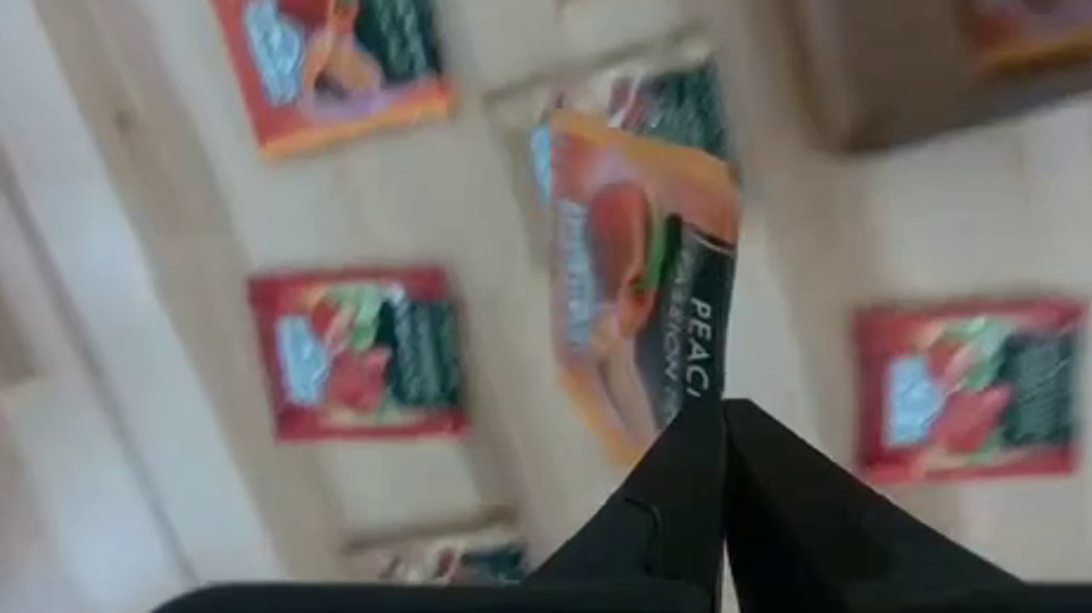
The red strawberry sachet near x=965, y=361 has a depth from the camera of 25.8 cm.
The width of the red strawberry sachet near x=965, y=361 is 7.3 cm.
